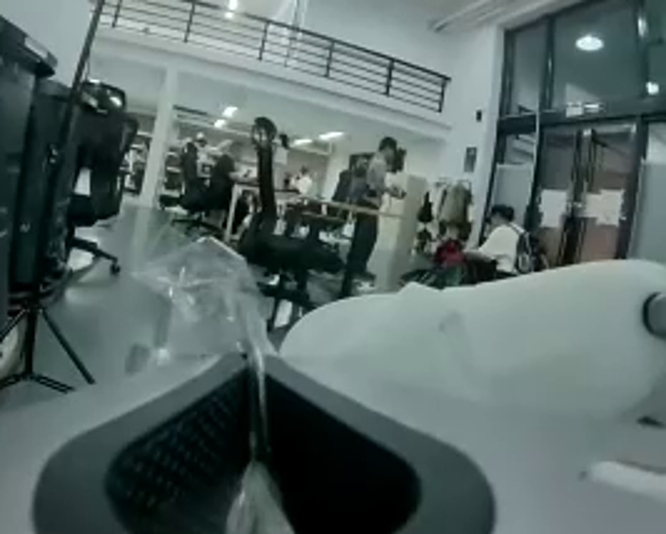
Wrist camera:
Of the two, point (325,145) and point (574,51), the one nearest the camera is point (574,51).
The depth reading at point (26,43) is 0.57 m.
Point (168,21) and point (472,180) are 5.91 m apart.
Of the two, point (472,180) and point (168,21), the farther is point (472,180).
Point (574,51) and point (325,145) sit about 4.53 m from each other.
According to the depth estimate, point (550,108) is 5.38 m from the camera.
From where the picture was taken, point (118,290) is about 1.97 m away.
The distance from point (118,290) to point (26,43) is 1.64 m.
